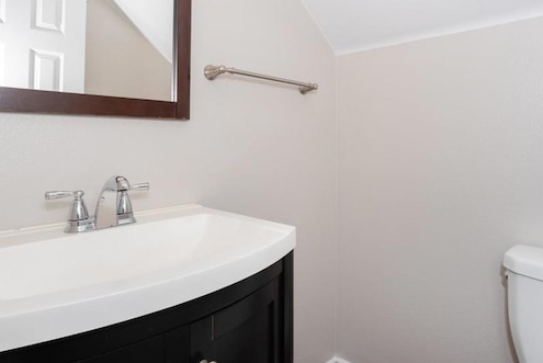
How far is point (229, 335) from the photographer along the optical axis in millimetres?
696

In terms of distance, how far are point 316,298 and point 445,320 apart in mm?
540

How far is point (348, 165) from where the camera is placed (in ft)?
5.24

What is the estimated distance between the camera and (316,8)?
146 cm

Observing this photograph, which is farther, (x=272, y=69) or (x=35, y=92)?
(x=272, y=69)

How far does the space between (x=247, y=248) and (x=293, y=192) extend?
0.78 m

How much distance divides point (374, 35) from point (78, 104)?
44.3 inches

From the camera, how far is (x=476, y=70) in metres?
1.17

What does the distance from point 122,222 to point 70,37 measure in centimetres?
48

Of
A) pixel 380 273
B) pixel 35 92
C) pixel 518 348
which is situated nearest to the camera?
pixel 35 92

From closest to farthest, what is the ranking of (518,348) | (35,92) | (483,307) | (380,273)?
(35,92) → (518,348) → (483,307) → (380,273)

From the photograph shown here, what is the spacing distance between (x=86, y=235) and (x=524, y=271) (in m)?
1.18

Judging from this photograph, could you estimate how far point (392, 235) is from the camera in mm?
1446

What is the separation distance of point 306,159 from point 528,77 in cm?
84

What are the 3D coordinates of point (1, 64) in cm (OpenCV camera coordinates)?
(-60, -26, 82)

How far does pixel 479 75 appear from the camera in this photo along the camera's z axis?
1.16 m

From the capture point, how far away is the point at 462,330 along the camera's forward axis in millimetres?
1266

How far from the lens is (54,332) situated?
490mm

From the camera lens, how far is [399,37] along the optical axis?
136cm

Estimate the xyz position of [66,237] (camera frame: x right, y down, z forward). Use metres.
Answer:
(-0.46, 0.13, 0.83)

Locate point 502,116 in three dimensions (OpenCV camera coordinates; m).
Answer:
(0.78, -0.22, 1.12)

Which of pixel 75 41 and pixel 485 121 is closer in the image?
pixel 75 41

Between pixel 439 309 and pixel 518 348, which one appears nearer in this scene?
pixel 518 348
